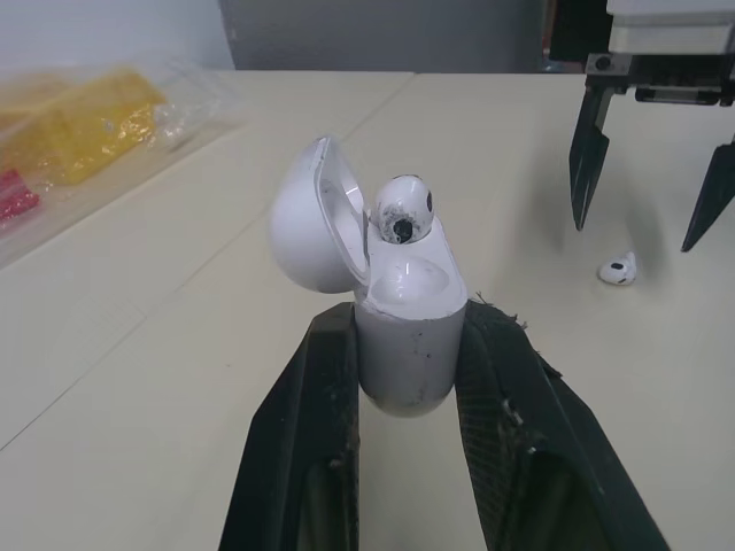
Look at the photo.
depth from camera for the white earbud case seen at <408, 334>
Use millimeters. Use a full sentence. In camera coordinates, the white earbud case seen at <408, 334> has a depth of 75 mm.
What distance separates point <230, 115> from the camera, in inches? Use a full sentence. From the viewpoint of this photo, point <230, 115> is 21.9 in away.
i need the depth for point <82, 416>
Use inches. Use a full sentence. From the viewpoint of this photo, point <82, 416> is 8.7 in away.
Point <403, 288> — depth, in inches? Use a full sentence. Point <403, 288> has a depth from the camera of 3.0 in.
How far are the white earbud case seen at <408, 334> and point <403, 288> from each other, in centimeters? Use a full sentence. The segment joining the white earbud case seen at <408, 334> and point <403, 288> has a length of 0.8 cm.
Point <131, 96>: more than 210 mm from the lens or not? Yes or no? yes
